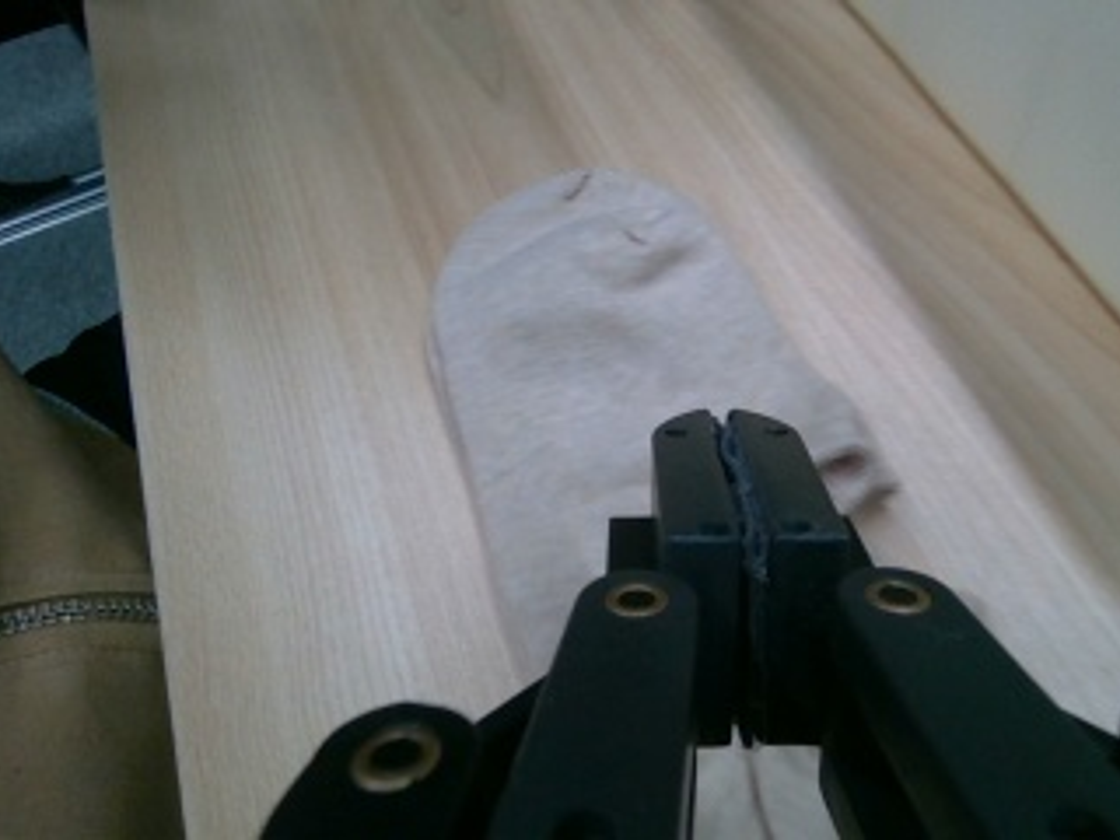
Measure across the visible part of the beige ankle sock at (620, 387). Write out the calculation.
True span ≈ 8.6 cm
Opposite edges: (458, 468), (772, 312)
Apparent span = √((772 − 458)² + (468 − 312)²) = 351 px
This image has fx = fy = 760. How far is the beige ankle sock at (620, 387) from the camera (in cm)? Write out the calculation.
Depth = focal length × true span ÷ apparent span = 760 × 8.6 ÷ 351 = 18.6 cm
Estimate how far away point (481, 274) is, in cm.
20.8
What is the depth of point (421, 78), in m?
0.25
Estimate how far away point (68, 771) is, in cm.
17.0
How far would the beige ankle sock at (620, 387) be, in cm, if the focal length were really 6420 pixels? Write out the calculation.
Depth = focal length × true span ÷ apparent span = 6420 × 8.6 ÷ 351 = 157.3 cm
